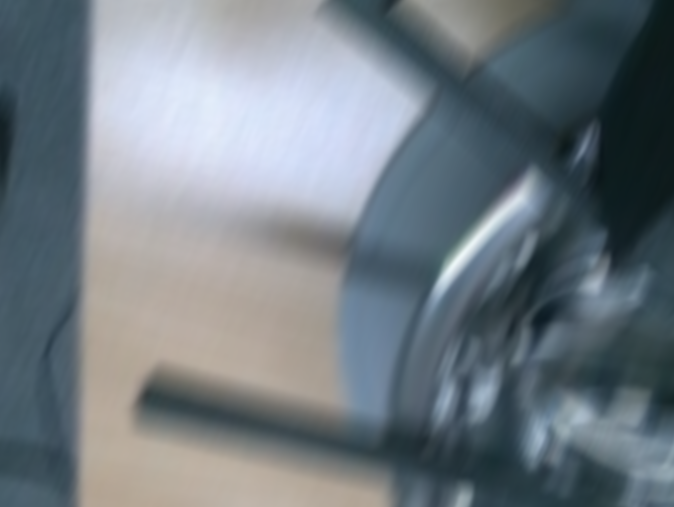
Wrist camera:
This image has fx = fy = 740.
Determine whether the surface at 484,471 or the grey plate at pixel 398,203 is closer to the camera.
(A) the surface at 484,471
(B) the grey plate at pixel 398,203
A
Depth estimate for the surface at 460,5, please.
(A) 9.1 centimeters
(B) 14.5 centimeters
B
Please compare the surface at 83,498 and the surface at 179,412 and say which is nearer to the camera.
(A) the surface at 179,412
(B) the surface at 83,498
A
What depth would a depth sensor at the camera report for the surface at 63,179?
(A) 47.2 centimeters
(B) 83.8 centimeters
B
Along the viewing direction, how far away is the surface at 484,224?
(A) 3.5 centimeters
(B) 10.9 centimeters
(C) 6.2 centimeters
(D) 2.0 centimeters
B
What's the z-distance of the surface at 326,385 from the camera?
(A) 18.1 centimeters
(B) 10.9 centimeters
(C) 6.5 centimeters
A
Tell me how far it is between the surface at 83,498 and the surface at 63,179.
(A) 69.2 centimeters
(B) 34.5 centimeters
A
